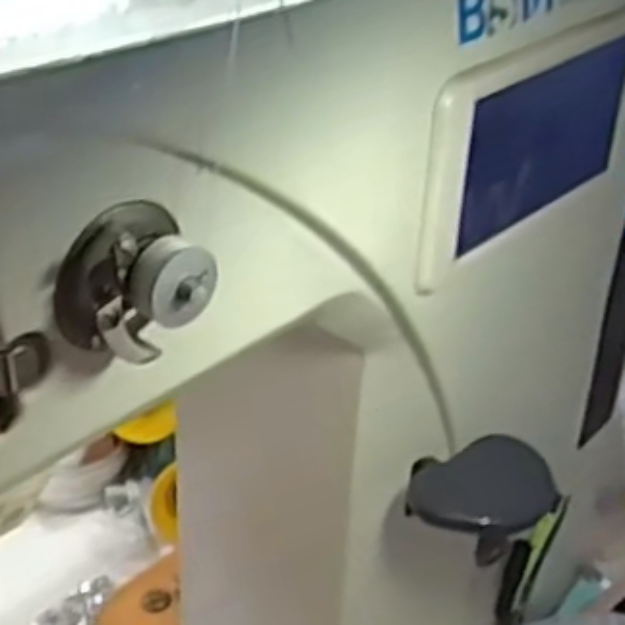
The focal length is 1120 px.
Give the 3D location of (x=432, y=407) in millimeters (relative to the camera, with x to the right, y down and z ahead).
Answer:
(48, 38, 447)

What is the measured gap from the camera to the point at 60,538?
0.742 metres

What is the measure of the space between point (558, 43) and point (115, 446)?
19.19 inches

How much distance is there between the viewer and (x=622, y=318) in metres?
0.543

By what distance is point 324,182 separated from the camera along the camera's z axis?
1.097 ft

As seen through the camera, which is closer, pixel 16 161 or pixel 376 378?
pixel 16 161

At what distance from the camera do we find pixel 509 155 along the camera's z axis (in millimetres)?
396

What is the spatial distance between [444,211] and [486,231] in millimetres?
35

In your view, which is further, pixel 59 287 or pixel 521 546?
pixel 521 546

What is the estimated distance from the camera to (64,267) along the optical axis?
0.271 meters

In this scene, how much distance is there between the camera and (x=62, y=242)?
0.876 ft

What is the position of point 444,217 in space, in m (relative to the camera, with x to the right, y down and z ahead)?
(0.045, -0.032, 0.377)

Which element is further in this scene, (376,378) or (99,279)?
(376,378)

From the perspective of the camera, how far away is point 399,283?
38.0cm

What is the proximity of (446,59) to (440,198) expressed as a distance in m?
0.049

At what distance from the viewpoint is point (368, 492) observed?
461 millimetres

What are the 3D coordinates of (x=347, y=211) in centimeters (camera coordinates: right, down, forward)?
(1.1, -3.1, 34.4)

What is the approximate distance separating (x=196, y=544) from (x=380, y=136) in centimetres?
28.5

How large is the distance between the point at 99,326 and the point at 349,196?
102 mm

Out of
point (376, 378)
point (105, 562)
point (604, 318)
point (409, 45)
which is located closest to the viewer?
point (409, 45)

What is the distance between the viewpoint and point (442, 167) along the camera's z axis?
0.364 m

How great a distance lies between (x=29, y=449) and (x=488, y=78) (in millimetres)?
186

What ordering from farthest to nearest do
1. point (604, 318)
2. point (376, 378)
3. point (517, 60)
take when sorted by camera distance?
point (604, 318)
point (376, 378)
point (517, 60)
